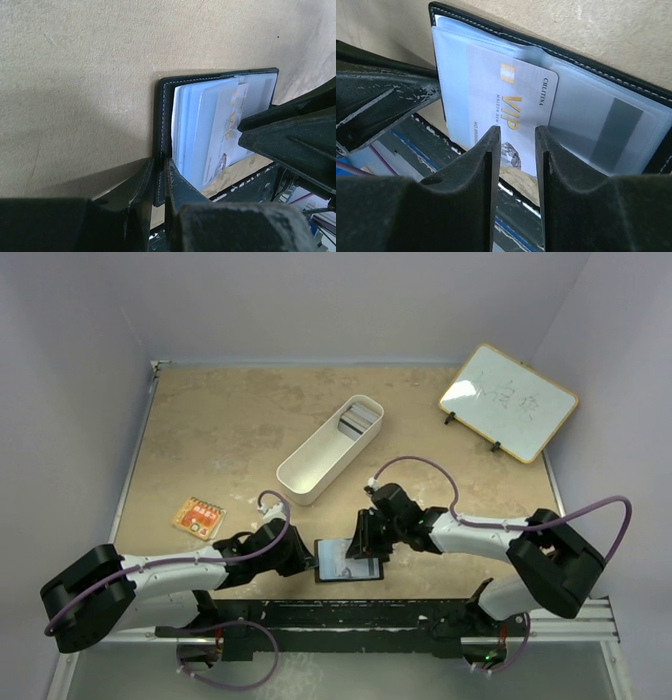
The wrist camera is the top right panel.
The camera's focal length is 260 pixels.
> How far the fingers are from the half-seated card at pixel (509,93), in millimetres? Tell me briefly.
About 22 mm.
